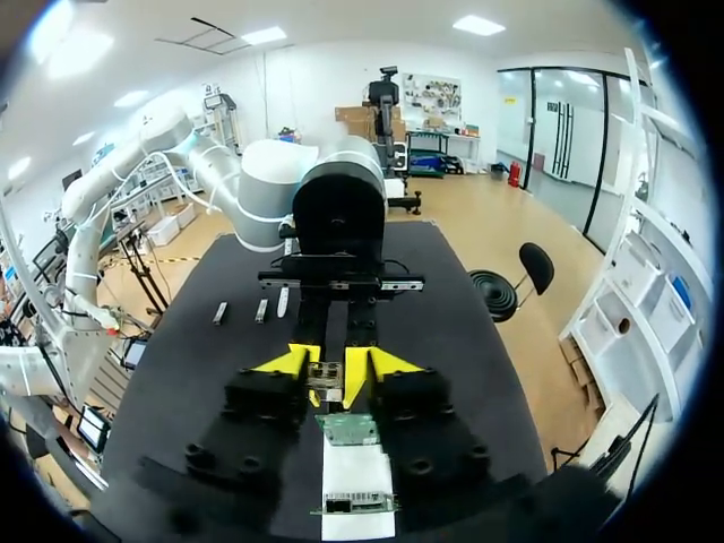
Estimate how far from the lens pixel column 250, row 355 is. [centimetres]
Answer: 34.8 cm
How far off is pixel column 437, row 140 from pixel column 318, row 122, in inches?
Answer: 76.0 in
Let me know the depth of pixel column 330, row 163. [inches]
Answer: 6.6 in
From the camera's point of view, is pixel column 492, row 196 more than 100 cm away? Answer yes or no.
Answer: yes
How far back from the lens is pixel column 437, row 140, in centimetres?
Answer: 336.7 cm
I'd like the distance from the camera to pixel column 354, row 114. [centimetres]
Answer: 279.9 cm
